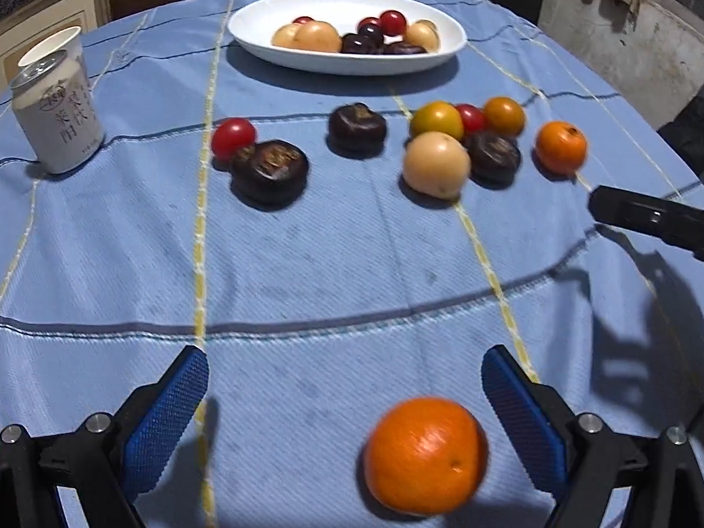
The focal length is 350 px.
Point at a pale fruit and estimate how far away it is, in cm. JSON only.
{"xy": [435, 163], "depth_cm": 19.2}
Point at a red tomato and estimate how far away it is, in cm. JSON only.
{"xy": [232, 138], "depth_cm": 20.6}
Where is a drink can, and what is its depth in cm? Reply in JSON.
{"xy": [58, 118], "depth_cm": 18.0}
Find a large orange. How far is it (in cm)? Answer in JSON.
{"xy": [424, 455], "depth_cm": 9.8}
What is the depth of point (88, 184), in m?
0.21
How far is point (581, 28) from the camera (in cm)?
110.9
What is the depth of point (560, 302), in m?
0.17
